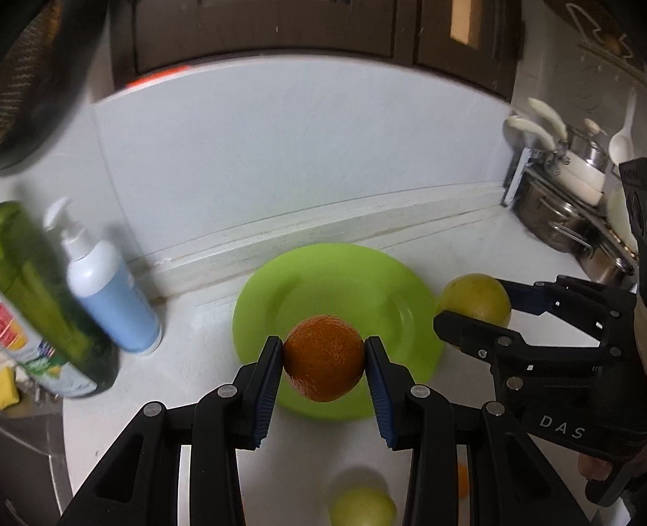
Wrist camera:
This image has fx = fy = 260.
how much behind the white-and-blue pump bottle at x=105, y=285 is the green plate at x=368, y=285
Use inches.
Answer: 5.9 inches.
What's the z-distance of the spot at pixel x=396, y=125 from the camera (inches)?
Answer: I'd say 11.6 inches.
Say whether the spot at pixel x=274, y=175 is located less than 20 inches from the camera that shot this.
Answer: yes
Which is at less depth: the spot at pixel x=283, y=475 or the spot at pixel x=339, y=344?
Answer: the spot at pixel x=339, y=344
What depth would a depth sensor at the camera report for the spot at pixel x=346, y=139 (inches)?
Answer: About 11.1 inches from the camera.
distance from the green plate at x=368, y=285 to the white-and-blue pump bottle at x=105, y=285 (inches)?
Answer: About 10.9 inches.
